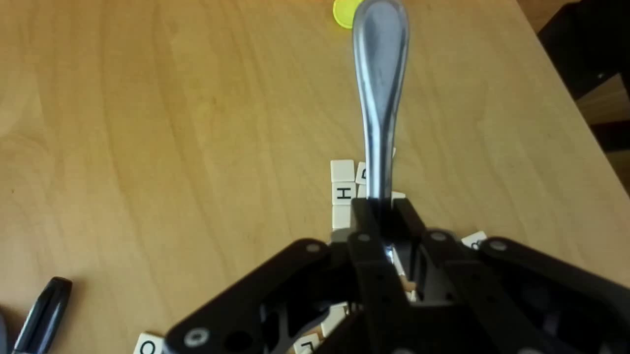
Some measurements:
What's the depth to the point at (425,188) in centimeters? 29.3
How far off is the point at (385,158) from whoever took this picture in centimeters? 15.7
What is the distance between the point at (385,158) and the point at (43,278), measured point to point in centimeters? 28.6
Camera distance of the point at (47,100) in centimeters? 31.9
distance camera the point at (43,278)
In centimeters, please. 28.1
